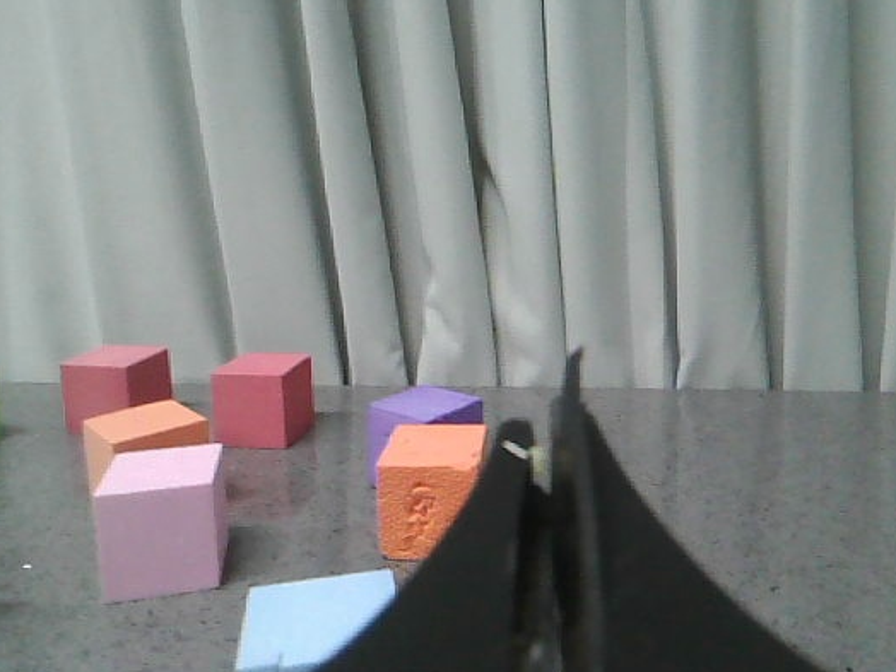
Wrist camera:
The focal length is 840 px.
The gap from the gripper tips to the paler block @ column 159, row 500 is around 16.0 in.
